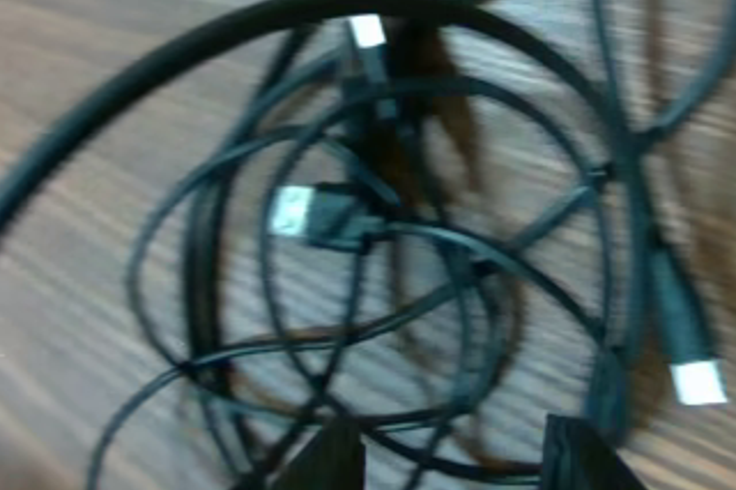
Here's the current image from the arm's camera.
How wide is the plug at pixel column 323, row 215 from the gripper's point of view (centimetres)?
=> 1.5 centimetres
